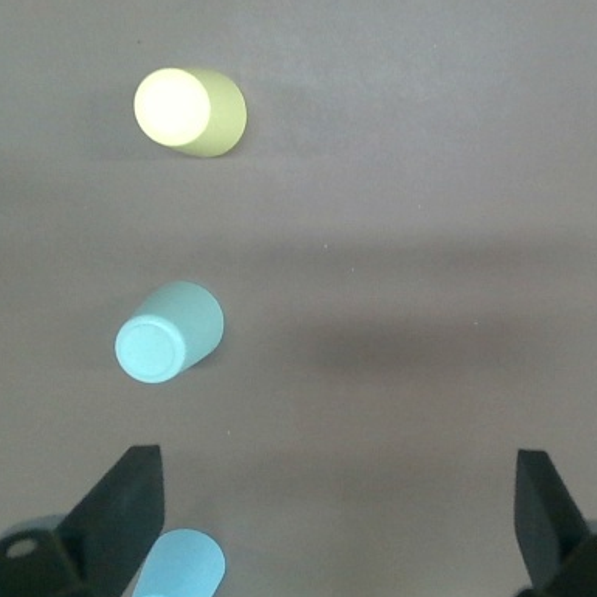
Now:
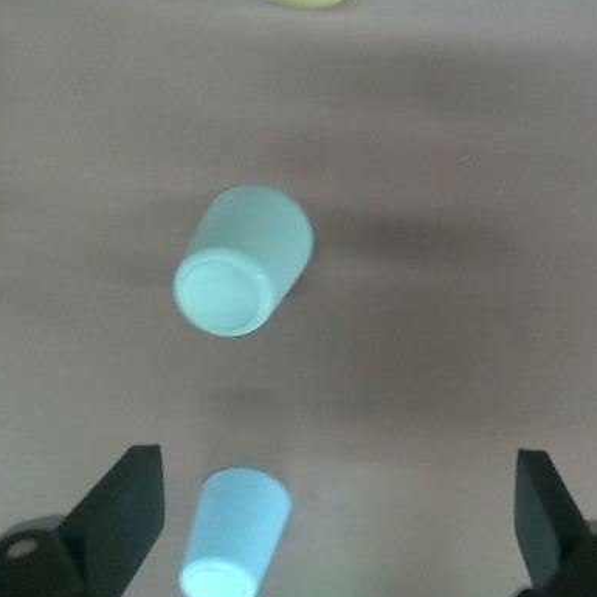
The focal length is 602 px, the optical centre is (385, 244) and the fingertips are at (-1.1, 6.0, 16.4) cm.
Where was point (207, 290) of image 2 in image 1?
[138, 346]
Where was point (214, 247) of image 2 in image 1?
[145, 314]
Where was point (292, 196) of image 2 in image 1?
[207, 289]
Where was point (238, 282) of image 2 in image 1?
[161, 340]
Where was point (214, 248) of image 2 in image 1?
[145, 315]
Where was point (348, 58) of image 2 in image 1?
[237, 187]
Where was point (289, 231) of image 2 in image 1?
[204, 311]
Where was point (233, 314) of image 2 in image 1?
[156, 363]
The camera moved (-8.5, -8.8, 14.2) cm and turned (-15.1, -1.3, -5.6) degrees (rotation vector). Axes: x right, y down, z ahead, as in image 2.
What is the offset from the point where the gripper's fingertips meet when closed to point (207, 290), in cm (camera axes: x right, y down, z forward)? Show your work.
In image 1: (138, 346)
Lens distortion: small
With the camera's turn undone = (138, 346) rotated by (15.1, 1.3, 5.6) degrees = (154, 163)
Disparity in y = 163 − 290 = -127 px
Pixels from centre = 163 − 244 = -81 px
Depth = (focal length × move down − pixels from centre × move ahead) / disparity = (602 × (-8.8) − (-81) × 14.2) / (-127) = (-5297.6 − (-1150.2)) / (-127) = -4147.4 / (-127) = 32.7 cm
Right of the camera = (x − centre x) × depth / focal length = (207 − 385) × 32.7 / 602 = -9.7 cm
Down from the camera = (y − centre y) × depth / focal length = (290 − 244) × 32.7 / 602 = 2.5 cm
Offset = (right, down, depth) − fingertips = (-9.7, 2.5, 32.7) − (-1.1, 6.0, 16.4) = (-8.6, -3.5, 16.3) cm
If I closed now, would that point be between the fingertips? no
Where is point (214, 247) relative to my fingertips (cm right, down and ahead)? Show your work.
In image 1: (145, 314)
Lens distortion: small
With the camera's turn undone = (145, 314) rotated by (15.1, 1.3, 5.6) degrees = (161, 131)
Disparity in y = 131 − 247 = -116 px
Pixels from centre = 131 − 244 = -113 px
Depth = (focal length × move down − pixels from centre × move ahead) / disparity = (602 × (-8.8) − (-113) × 14.2) / (-116) = (-5297.6 − (-1604.6)) / (-116) = -3693 / (-116) = 31.8 cm
Right of the camera = (x − centre x) × depth / focal length = (214 − 385) × 31.8 / 602 = -9.0 cm
Down from the camera = (y − centre y) × depth / focal length = (247 − 244) × 31.8 / 602 = 0.2 cm
Offset = (right, down, depth) − fingertips = (-9.0, 0.2, 31.8) − (-1.1, 6.0, 16.4) = (-7.9, -5.8, 15.4) cm
If I closed now, would that point be between the fingertips? no
